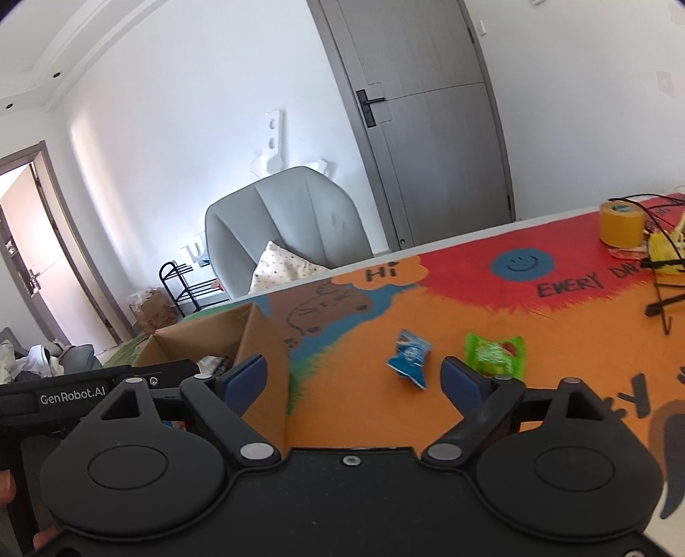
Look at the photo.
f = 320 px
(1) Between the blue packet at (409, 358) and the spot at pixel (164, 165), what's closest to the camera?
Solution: The blue packet at (409, 358).
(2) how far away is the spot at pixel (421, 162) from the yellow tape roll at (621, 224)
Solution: 1.586 metres.
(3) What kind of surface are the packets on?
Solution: A colourful cartoon-patterned tabletop
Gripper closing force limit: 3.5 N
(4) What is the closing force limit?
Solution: The gripper's closing force limit is 3.5 N.
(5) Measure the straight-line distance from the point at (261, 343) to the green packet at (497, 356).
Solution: 0.218 metres.
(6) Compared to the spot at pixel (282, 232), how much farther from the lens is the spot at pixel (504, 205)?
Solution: 0.891 metres.
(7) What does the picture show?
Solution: A black two-jawed gripper faces a colourful table with small packets, a cardboard box and a roll of tape on it, with a grey chair and a door behind.
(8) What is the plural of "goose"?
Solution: Geese
